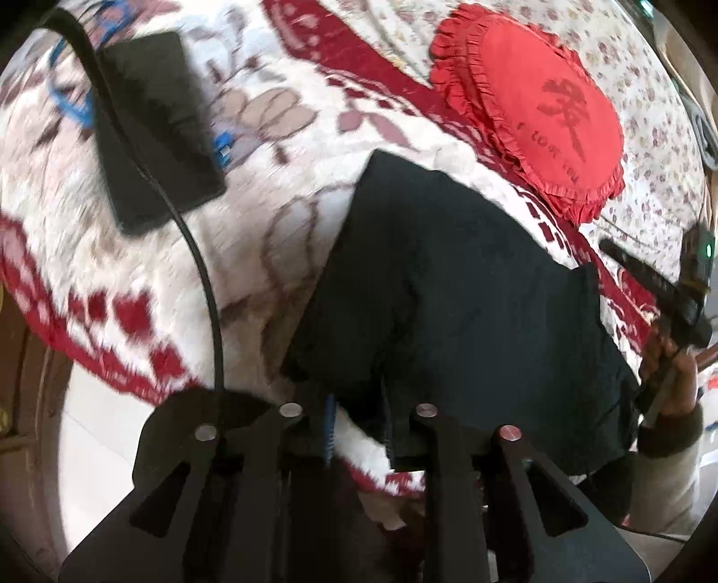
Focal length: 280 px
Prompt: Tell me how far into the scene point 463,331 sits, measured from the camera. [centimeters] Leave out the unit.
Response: 13.3

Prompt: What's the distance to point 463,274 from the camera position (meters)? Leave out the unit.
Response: 0.133

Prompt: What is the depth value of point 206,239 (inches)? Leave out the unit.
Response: 5.4

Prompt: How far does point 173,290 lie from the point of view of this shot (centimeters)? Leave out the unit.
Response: 12.8

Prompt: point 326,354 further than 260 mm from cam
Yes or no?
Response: No.

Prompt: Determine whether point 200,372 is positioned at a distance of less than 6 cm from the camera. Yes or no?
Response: No.

